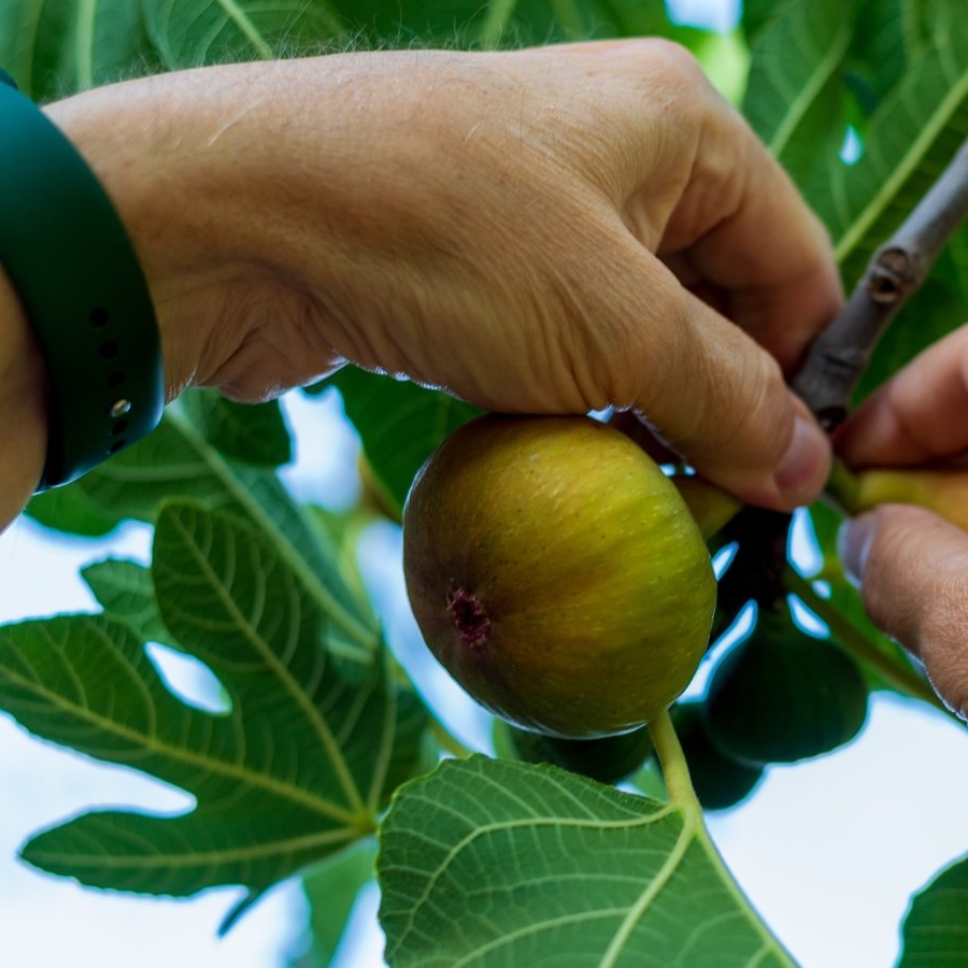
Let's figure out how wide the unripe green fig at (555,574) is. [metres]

Probably around 0.054 metres.

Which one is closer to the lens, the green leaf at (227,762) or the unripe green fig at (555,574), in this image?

The unripe green fig is nearer the lens.

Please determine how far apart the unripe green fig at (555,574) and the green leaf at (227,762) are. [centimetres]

~10.2 centimetres

